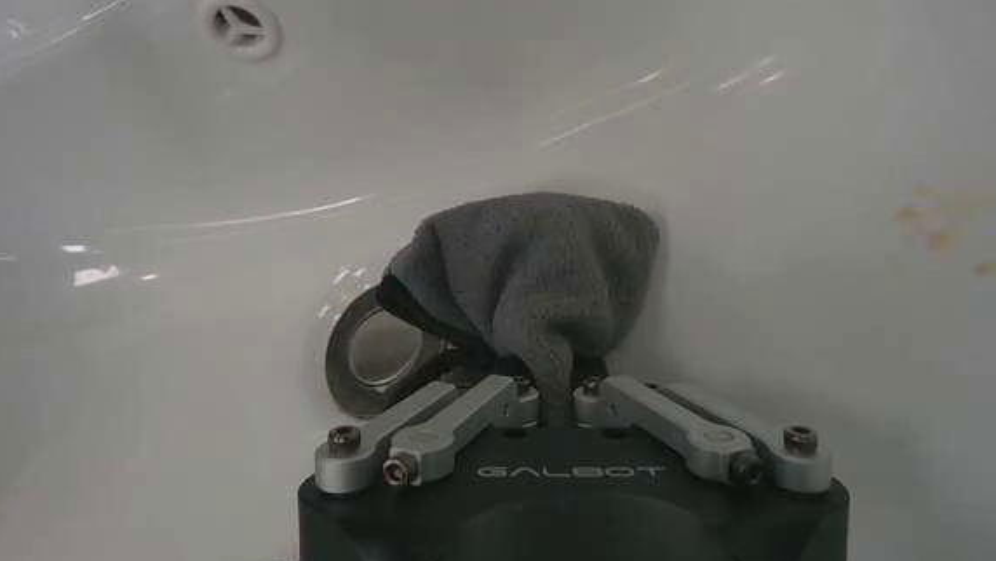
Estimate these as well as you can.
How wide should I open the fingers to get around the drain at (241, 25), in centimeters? 3 centimeters.
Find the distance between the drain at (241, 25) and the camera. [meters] 0.25 meters.
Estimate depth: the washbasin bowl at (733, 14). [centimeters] 22 centimeters.
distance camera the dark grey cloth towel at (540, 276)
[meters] 0.19 meters.
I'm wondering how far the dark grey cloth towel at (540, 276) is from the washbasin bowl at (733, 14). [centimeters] 11 centimeters.
